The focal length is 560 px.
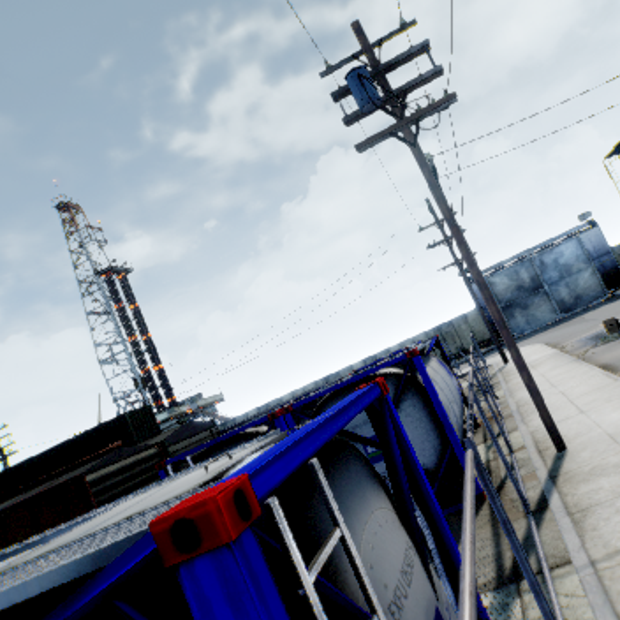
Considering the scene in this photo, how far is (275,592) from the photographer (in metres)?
1.65

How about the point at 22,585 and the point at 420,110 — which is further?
the point at 420,110

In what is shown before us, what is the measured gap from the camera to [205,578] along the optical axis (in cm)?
158

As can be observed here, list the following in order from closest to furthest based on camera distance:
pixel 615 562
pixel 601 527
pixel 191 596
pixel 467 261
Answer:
pixel 191 596
pixel 615 562
pixel 601 527
pixel 467 261

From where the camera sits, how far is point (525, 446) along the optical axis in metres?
12.4

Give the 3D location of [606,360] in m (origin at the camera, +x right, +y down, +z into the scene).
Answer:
(10.35, 1.74, 19.03)

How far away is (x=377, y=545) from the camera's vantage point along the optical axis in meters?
2.85

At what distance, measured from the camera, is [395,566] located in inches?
112

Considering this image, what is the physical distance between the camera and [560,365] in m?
21.0

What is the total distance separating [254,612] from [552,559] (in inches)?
263

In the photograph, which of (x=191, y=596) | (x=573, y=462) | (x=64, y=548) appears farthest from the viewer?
(x=573, y=462)

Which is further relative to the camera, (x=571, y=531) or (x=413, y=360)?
(x=413, y=360)

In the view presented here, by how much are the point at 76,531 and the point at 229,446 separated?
8658 millimetres

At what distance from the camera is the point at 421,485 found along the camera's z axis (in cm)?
417

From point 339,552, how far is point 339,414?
2.26 feet

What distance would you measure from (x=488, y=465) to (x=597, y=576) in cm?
625

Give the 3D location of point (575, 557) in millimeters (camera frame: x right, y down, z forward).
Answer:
(3228, 2996, 6712)

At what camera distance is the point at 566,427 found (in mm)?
12427

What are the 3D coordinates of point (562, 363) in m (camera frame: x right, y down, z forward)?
(9.79, 2.07, 21.21)

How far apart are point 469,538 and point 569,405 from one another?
12911 mm

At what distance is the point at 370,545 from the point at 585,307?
1885 inches

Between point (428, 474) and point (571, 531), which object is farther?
point (428, 474)

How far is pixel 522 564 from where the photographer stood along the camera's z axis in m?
4.57
